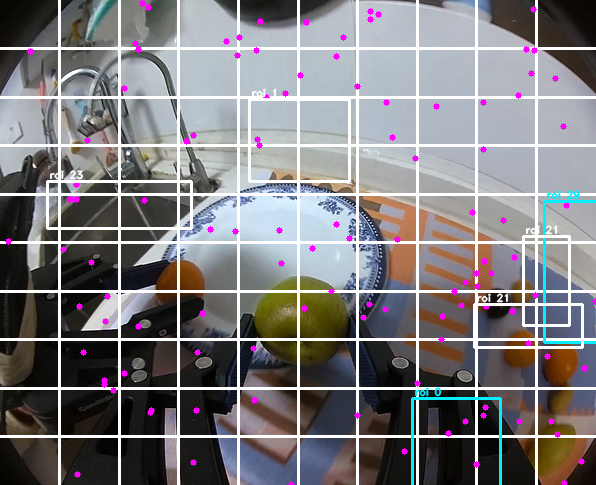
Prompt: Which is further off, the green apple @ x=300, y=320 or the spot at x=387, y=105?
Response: the spot at x=387, y=105

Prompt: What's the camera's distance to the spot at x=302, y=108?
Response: 262 mm

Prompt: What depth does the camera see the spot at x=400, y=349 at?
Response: 147 mm

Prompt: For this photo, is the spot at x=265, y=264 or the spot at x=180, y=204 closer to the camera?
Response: the spot at x=265, y=264

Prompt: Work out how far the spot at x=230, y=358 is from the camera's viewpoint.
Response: 80 mm

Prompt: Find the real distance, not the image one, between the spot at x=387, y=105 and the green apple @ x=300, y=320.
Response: 247 mm

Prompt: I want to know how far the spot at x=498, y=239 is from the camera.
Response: 200 mm

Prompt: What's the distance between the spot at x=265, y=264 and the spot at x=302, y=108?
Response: 215 mm

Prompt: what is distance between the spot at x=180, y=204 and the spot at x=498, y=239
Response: 467 mm

